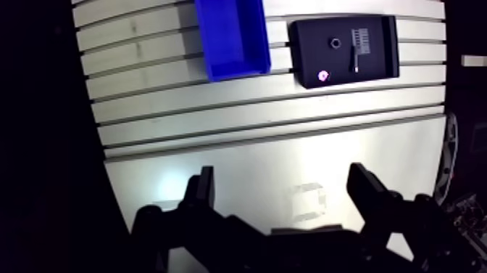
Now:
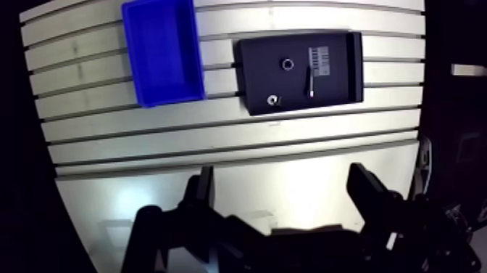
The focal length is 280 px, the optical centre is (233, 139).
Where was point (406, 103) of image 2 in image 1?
[433, 80]
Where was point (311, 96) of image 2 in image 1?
[356, 71]
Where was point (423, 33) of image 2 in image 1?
[443, 17]
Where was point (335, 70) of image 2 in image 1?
[374, 49]
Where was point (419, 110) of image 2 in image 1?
[444, 87]
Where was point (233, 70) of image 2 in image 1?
[288, 48]
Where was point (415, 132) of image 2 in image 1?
[442, 107]
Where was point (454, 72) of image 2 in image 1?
[465, 64]
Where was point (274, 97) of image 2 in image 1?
[324, 73]
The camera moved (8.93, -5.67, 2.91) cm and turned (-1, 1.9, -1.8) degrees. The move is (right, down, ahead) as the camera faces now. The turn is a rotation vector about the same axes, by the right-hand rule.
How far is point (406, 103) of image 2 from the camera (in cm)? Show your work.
In image 1: (433, 80)
Lens distortion: too large to triangulate
Depth by eye ~ 49.4 cm
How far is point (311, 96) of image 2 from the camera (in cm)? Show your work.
In image 1: (356, 71)
Lens distortion: too large to triangulate
Depth by eye ~ 46.0 cm
